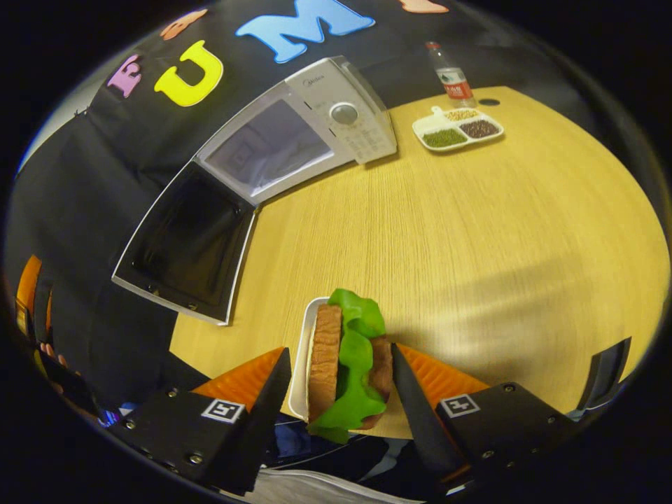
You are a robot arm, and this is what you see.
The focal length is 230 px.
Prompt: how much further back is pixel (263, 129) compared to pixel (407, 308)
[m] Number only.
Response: 0.151

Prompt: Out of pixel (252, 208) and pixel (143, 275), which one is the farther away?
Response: pixel (252, 208)

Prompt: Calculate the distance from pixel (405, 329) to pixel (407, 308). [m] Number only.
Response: 0.026

